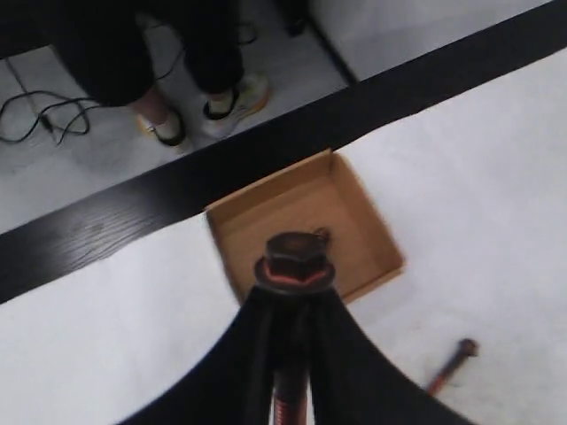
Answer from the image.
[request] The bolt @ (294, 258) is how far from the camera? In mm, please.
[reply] Somewhere near 98 millimetres.
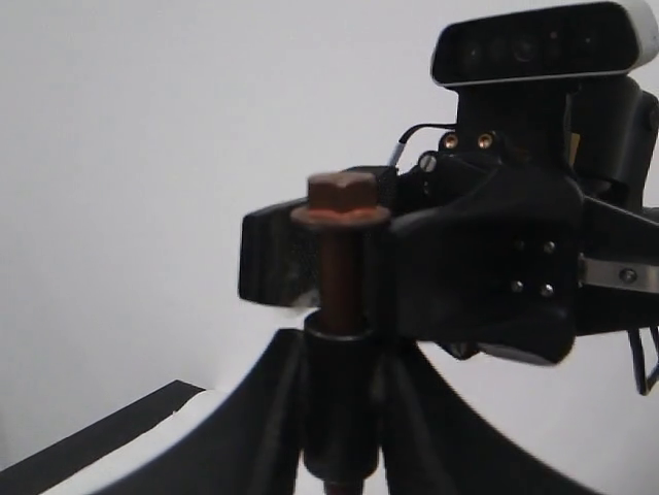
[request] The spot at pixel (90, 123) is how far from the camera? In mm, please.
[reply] Somewhere near 873 millimetres.
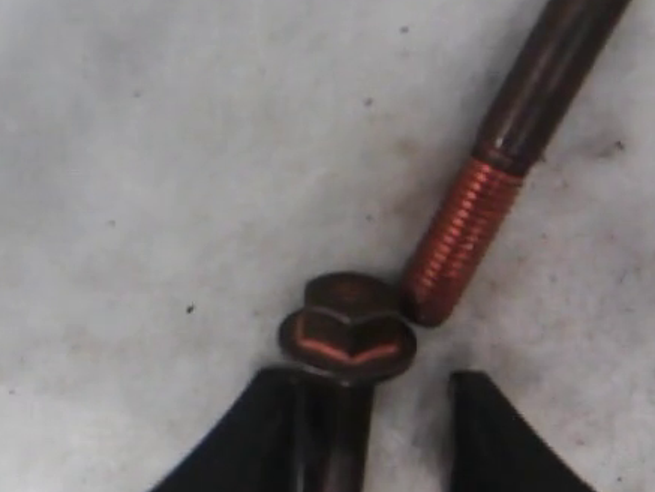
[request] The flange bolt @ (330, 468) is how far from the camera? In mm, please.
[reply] Somewhere near 117 millimetres.
